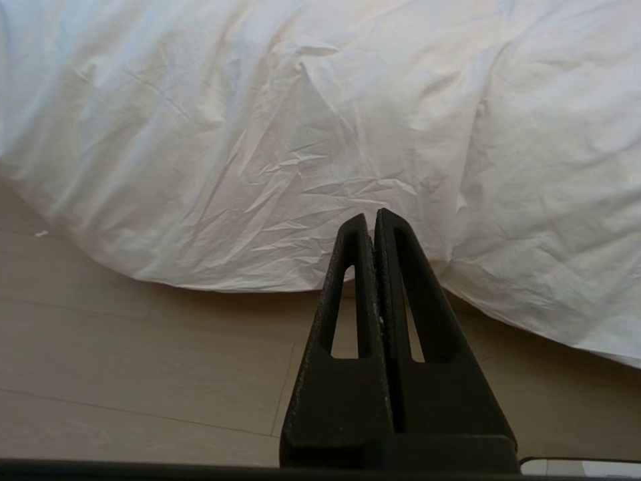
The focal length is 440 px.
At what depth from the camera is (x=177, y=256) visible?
2.073 ft

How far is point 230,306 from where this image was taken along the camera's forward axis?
0.937 meters

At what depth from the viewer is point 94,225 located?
680 mm

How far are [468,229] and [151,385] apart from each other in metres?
0.648

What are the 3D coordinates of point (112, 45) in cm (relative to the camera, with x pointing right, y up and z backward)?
(-26.6, 25.0, -57.3)

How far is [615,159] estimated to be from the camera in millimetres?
477

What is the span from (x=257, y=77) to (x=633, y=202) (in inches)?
18.33

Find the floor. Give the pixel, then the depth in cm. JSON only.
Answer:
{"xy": [209, 343], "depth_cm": 88.4}

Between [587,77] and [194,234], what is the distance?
0.520 metres

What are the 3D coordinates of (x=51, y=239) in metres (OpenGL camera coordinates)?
(-0.649, 0.002, -1.081)

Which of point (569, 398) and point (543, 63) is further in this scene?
point (569, 398)

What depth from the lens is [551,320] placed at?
23.38 inches

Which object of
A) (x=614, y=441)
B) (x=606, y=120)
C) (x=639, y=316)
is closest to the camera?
(x=606, y=120)

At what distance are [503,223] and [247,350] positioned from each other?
55.3 centimetres

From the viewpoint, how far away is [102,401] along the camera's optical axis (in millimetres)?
819

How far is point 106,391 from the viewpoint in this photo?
2.725ft

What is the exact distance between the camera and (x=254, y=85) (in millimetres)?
542

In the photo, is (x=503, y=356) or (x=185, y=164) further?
(x=503, y=356)
